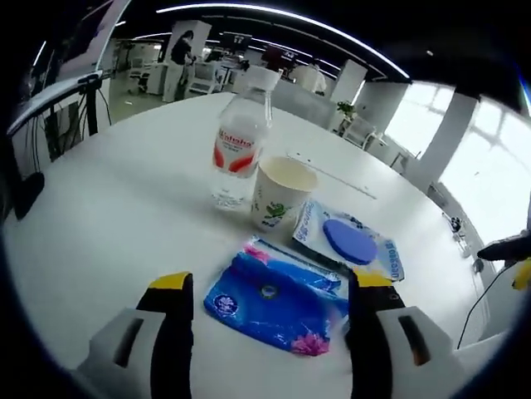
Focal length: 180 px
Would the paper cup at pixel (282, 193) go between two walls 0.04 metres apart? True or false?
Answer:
False.
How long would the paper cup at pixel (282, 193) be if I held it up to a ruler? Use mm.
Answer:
Roughly 90 millimetres.
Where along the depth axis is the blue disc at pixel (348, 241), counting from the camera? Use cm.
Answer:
Roughly 24.7 centimetres.
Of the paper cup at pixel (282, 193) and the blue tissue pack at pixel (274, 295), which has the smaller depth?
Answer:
The blue tissue pack.
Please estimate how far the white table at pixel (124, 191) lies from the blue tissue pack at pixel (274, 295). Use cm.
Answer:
Roughly 23.4 centimetres.
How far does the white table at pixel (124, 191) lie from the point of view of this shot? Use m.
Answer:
Roughly 0.181 metres.
